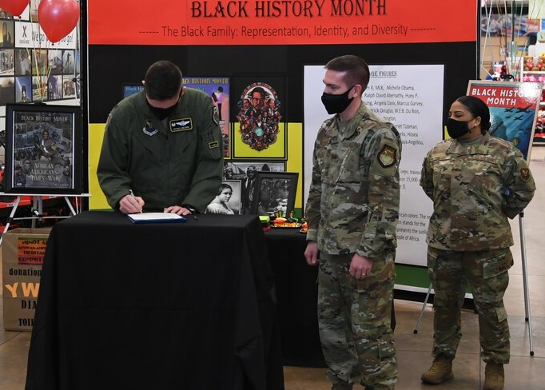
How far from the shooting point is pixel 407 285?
579cm

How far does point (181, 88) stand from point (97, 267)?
2.97ft

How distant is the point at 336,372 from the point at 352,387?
0.31m

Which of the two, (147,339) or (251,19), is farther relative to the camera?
(251,19)

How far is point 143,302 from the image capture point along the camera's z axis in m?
3.24

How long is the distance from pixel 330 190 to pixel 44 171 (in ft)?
7.72

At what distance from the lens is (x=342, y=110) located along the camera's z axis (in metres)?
3.52

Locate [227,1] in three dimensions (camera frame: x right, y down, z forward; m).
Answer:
(-0.30, -1.30, 5.46)

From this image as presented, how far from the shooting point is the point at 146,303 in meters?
3.24

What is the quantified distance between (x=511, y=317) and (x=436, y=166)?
6.45 ft

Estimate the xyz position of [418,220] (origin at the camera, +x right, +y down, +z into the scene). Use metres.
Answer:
(0.99, 0.17, 5.55)

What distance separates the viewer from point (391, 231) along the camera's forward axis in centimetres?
343

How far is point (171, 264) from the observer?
3210 mm

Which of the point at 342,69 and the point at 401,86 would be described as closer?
the point at 342,69

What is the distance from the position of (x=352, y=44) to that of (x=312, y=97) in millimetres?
446

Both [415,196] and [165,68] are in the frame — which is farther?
[415,196]

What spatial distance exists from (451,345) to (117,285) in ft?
6.32

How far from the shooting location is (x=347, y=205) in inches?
138

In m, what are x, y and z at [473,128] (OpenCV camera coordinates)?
(1.02, -0.34, 4.13)

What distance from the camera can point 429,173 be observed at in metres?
4.31

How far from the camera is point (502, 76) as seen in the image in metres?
5.43
